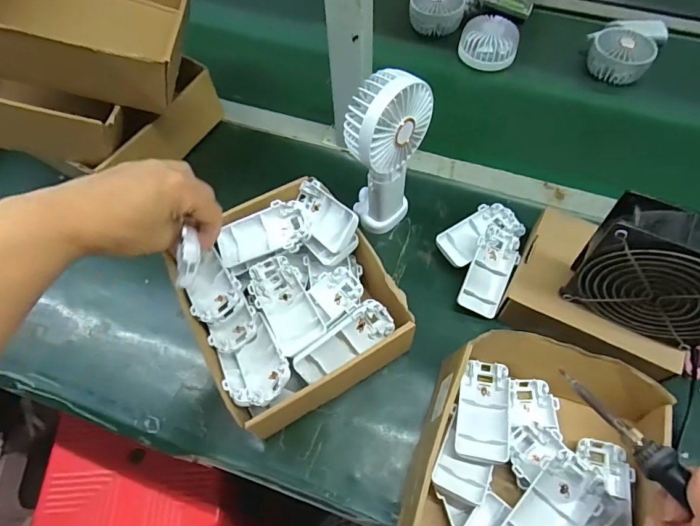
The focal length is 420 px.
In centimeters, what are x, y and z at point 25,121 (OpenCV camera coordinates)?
(-33.9, -14.7, 46.3)

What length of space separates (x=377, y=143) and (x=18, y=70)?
1.232ft

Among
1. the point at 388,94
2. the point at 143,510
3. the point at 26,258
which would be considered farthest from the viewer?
the point at 143,510

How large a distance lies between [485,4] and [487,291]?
0.552 metres

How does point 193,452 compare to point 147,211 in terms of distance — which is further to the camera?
point 193,452

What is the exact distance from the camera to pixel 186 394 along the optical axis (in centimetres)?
42.2

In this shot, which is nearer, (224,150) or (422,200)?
(422,200)

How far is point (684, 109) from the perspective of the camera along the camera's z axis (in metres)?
0.630

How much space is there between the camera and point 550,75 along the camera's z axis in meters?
0.676

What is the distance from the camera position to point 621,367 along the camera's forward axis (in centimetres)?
35.2

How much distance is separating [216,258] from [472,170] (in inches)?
13.39

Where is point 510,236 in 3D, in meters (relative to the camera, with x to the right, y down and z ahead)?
(0.181, -0.029, 0.463)

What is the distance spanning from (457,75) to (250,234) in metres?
0.462

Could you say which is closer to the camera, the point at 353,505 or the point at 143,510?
the point at 353,505

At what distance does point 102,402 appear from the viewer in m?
0.414

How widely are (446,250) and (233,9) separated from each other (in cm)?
89.1

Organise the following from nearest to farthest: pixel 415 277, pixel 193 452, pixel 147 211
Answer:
pixel 147 211
pixel 193 452
pixel 415 277

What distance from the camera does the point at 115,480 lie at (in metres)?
0.632

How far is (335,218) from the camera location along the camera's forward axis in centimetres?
43.7

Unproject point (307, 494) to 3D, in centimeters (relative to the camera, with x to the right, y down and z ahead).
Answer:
(-3.8, 20.7, 36.7)

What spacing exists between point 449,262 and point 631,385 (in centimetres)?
20.6

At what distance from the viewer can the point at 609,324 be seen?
38.2 centimetres

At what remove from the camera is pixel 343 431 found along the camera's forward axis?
396 millimetres
